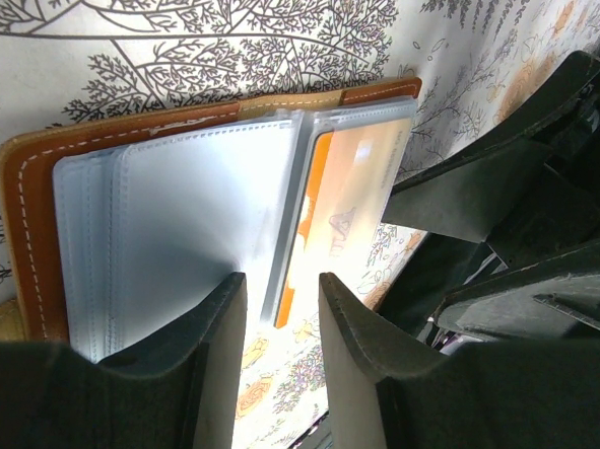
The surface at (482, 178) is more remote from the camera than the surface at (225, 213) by 0.08 m.
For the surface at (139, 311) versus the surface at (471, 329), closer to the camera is the surface at (139, 311).
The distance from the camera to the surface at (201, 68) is 0.10 m.
